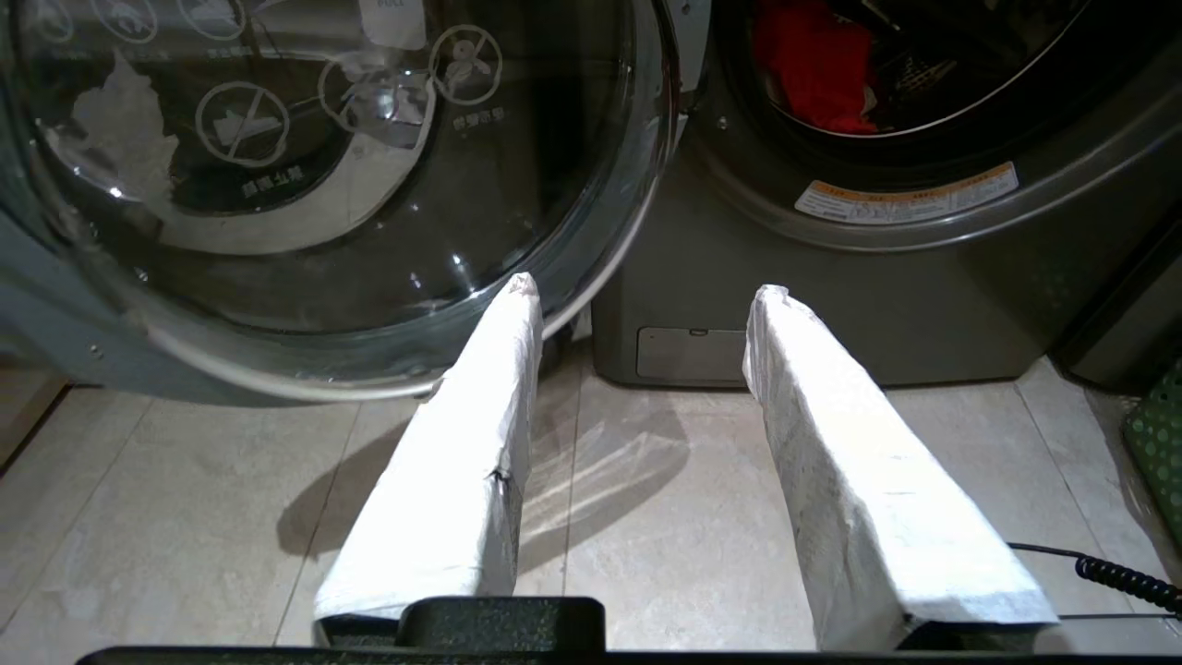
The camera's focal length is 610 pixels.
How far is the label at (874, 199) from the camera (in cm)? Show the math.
Actual size: about 24.7 cm
Endpoints: (795, 207), (1018, 187)
Size in the image = sqrt((1018 - 795)^2 + (207 - 187)^2) = 224 px
Distance from the camera = focal length * actual size / size in the image = 610 * 24.7 / 224 = 67.3 cm
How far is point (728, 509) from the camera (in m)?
0.820
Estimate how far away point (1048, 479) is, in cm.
82.7
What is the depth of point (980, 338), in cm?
83.9
